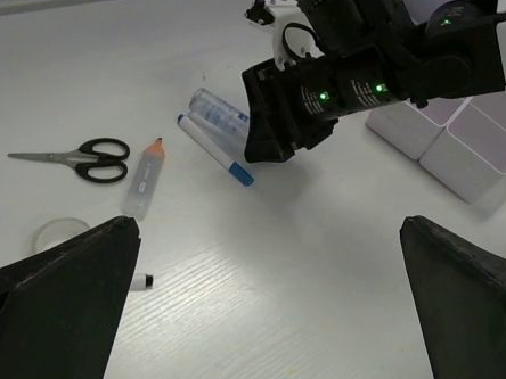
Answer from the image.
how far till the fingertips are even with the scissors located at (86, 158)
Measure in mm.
225 millimeters.
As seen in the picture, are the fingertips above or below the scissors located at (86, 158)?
Below.
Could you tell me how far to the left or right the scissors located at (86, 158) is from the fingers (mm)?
Left: 202 millimeters.
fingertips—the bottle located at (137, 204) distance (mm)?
327 millimeters.
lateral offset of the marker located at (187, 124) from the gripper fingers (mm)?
Left: 109 millimeters.
